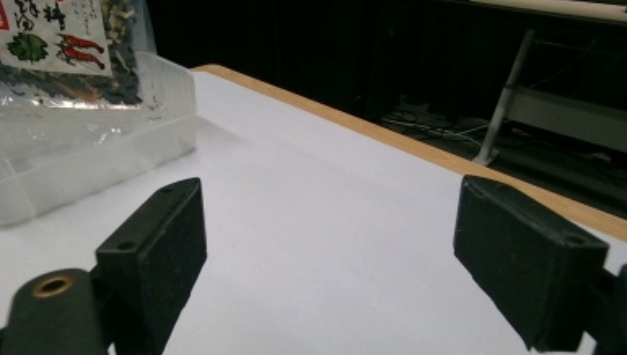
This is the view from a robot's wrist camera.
Question: Is the bag more distant from the camera than 50 cm?
Answer: No.

